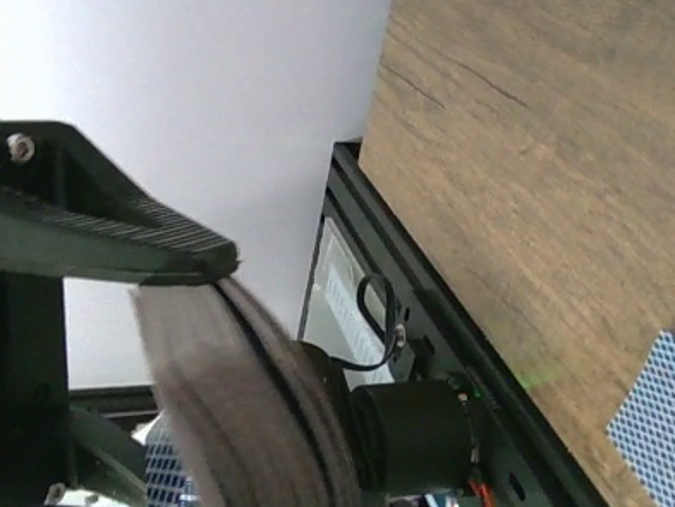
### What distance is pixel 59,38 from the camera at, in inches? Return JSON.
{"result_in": 19.3}

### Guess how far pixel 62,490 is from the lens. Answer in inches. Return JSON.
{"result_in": 6.4}

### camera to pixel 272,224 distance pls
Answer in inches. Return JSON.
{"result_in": 25.1}

